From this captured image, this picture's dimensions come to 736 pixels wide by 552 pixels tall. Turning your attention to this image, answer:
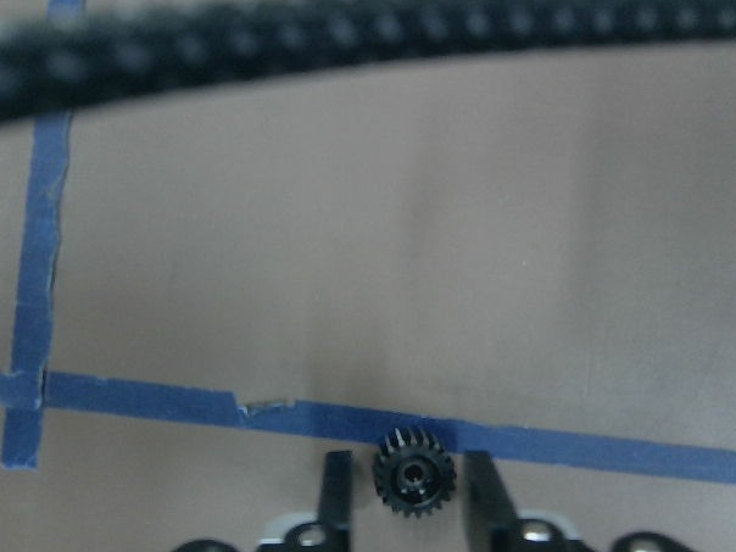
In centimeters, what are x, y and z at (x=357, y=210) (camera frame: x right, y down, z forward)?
(-0.3, -1.8, 15.3)

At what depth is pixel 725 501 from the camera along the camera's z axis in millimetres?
166

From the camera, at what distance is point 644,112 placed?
6.16 inches

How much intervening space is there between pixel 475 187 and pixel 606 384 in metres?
0.07

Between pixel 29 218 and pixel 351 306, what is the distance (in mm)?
88

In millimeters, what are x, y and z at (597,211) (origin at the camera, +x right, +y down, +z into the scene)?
(64, -18, 158)

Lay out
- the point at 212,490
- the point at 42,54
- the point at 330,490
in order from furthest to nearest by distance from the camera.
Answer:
the point at 212,490 → the point at 330,490 → the point at 42,54

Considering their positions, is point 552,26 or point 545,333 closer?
point 552,26

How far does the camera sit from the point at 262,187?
0.15 metres

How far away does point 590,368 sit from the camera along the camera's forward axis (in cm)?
16.0

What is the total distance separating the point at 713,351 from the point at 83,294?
17.6 cm

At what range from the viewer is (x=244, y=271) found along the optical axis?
0.499 feet

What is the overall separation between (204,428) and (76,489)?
0.04 m

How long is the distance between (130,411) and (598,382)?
130 mm

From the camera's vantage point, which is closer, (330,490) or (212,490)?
(330,490)

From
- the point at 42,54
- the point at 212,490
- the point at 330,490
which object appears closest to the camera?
the point at 42,54

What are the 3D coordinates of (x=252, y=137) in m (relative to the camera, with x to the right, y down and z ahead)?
(-0.031, -0.037, 0.150)

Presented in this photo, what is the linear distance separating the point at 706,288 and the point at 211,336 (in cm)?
13.9

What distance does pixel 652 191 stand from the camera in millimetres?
158

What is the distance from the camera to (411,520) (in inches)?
6.30

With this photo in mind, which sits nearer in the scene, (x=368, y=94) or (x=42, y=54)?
(x=42, y=54)

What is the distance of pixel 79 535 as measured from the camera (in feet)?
0.51

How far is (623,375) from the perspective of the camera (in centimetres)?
16.1
